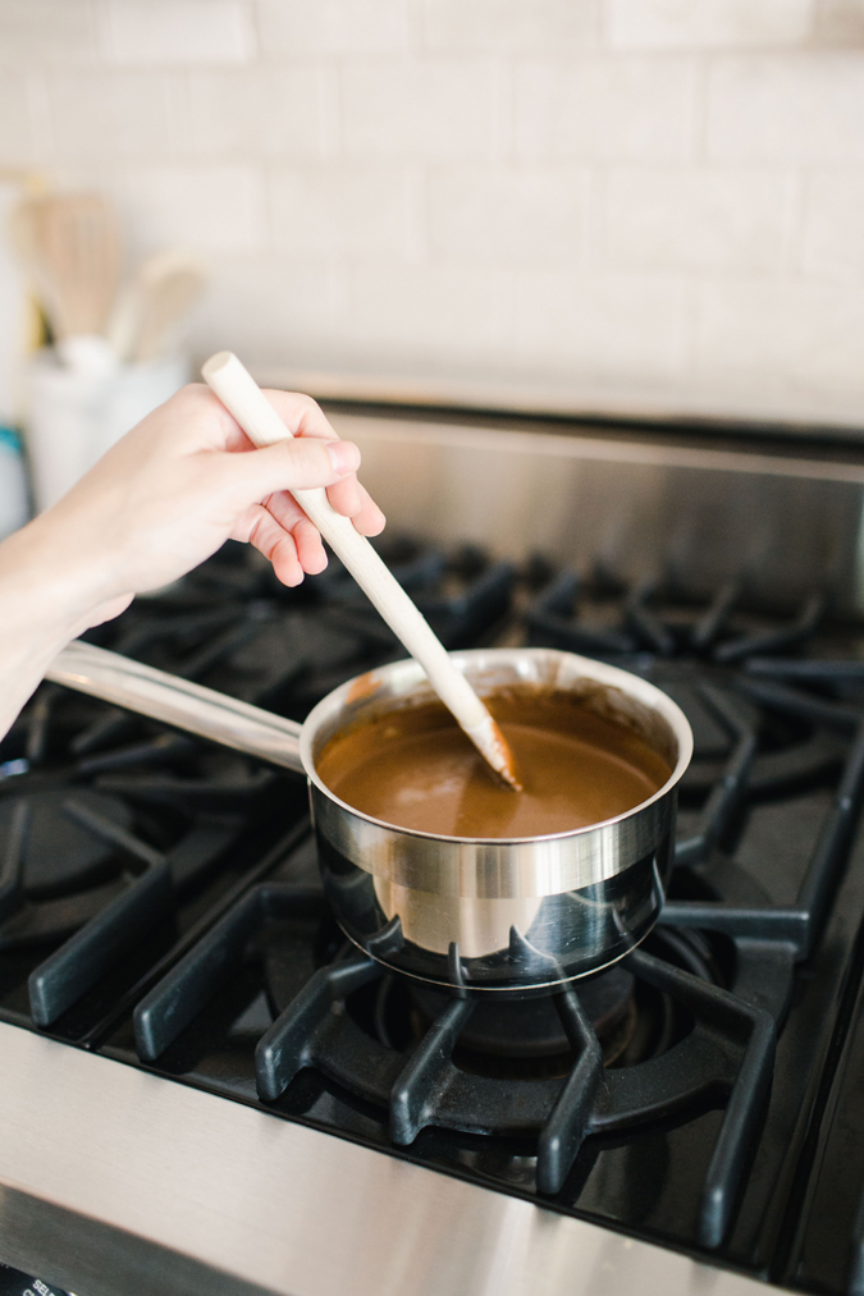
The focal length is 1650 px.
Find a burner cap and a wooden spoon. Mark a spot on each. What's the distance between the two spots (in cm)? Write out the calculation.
Burner cap: at (535, 1016), depth ≈ 67.0 cm
Wooden spoon: at (365, 566), depth ≈ 66.1 cm
Gap in the image plane ≈ 19.5 cm
Depth gap = 67.0 - 66.1 = 0.9 cm
Straight-line distance = sqrt(gap in the image plane^2 + depth gap^2) = sqrt(19.5^2 + 0.9^2) = 19.5 cm
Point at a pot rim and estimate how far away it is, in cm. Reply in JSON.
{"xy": [506, 656], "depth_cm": 75.0}
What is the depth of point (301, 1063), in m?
0.640
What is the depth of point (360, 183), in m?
1.094
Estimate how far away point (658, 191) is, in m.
0.998
